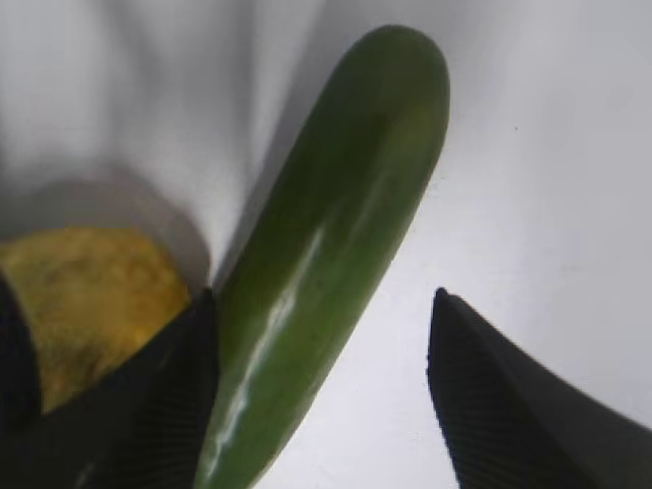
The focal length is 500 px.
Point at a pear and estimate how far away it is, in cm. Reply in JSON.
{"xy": [93, 295], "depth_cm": 13.8}
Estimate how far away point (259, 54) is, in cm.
16.6
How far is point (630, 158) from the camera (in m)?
0.18
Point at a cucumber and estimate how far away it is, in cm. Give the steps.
Pixel: (326, 256)
Opposite edges: (251, 232), (373, 292)
Span in pixels = sqrt((373 - 251)^2 + (292 - 232)^2) = 136 px
Real span ≈ 4.4 cm
Depth = focal length * real span / span in pixels = 500 * 4.4 / 136 = 16.2 cm
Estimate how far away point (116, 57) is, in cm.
16.6
